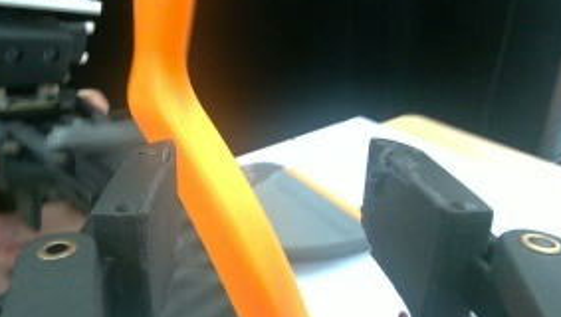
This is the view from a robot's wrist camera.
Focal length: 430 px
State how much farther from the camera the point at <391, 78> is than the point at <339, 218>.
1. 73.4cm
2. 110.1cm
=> 2.
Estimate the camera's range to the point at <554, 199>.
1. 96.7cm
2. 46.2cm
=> 2.
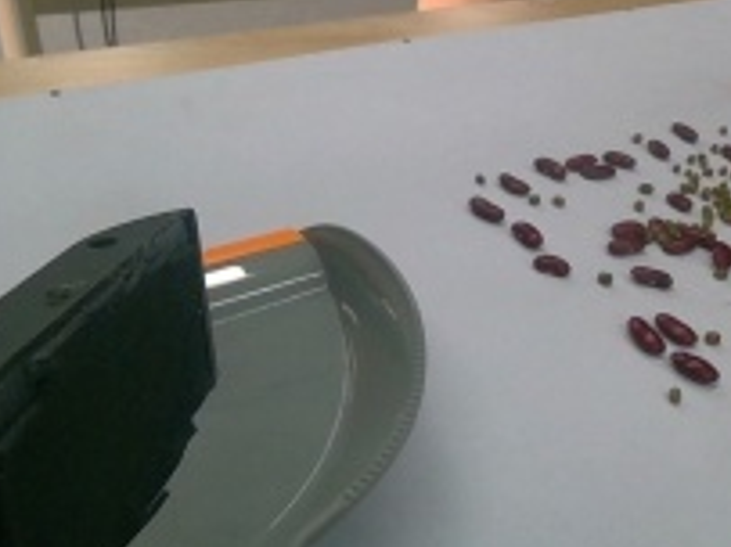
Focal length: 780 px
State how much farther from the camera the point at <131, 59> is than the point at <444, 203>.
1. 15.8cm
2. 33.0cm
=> 1.
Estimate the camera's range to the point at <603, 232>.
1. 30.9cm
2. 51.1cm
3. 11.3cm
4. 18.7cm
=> 1.
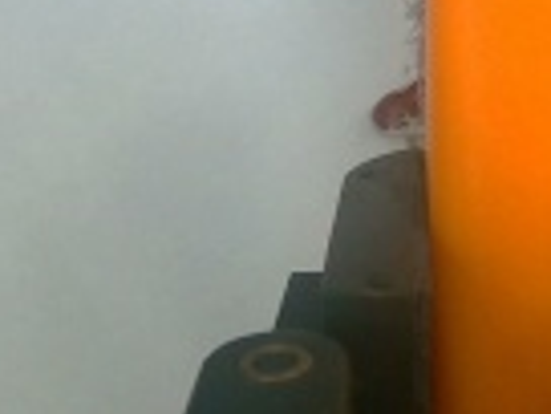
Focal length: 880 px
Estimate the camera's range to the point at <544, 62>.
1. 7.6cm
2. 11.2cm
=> 1.
